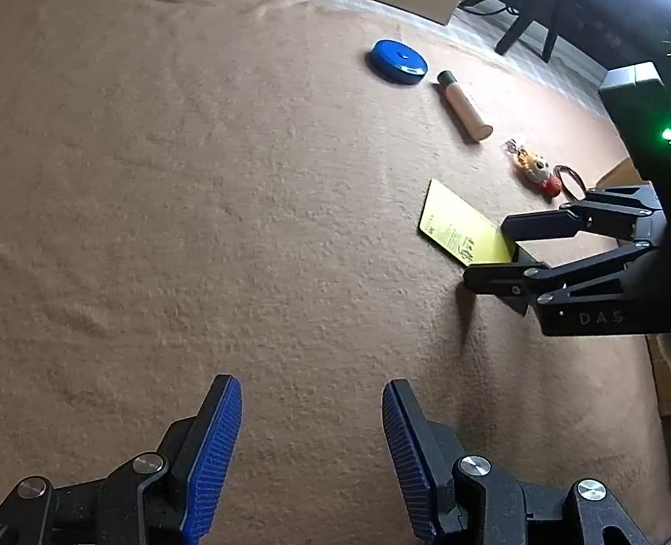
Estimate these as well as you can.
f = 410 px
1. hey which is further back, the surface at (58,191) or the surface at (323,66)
the surface at (323,66)
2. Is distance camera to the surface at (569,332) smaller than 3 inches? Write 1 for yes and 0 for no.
0
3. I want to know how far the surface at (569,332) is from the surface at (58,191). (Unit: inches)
10.1 inches
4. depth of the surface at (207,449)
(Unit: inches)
3.2 inches
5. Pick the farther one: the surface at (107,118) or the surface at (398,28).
the surface at (398,28)
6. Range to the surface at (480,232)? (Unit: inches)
10.2 inches
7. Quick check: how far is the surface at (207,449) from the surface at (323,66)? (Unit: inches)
11.0 inches
